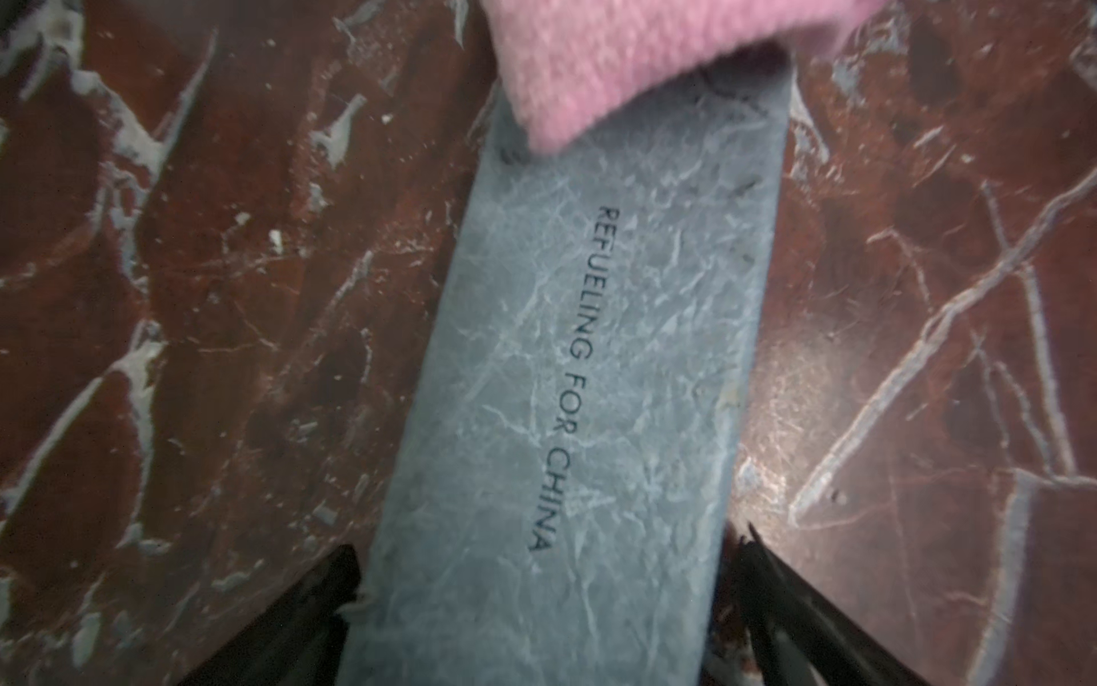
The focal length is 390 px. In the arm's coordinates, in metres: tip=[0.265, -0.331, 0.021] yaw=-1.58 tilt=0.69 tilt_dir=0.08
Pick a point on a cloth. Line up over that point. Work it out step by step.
Cloth: pixel (584, 53)
Going straight down, the gripper lands at: (548, 558)
Gap right in the picture ≈ 0.011 m
Gap up in the picture ≈ 0.087 m
Picture right, in the arm's axes = (cos(yaw), sin(yaw)) = (cos(-1.58), sin(-1.58)) = (-0.009, -1.000)
Picture up, in the arm's axes = (-sin(yaw), cos(yaw)) = (1.000, -0.009)
Move = gap right × picture right + gap up × picture up = 0.011 × (-0.009, -1.000) + 0.087 × (1.000, -0.009) = (0.087, -0.012) m
Goal = tip + move = (0.265, -0.331) + (0.087, -0.012) = (0.352, -0.343) m
Length of the move = √(0.087² + (-0.012)²) = 0.088 m
Lined up before moving (within 0.02 m)? 0.088 ≥ 0.02, so no
